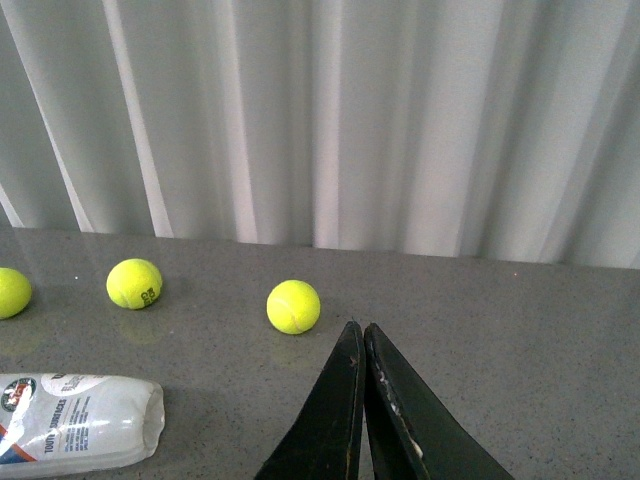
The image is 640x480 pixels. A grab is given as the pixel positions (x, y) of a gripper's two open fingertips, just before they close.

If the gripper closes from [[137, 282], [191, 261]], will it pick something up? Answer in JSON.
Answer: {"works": false, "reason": "finger_hits_object"}

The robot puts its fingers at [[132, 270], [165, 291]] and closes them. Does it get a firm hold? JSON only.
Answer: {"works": true}

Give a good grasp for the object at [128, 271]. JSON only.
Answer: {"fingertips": [[107, 299], [164, 273]]}

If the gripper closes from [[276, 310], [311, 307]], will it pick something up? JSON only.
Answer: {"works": false, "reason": "too_narrow"}

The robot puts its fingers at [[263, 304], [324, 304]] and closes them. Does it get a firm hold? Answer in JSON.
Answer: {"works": true}

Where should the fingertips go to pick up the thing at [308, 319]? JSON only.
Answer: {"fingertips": [[259, 312], [328, 304]]}

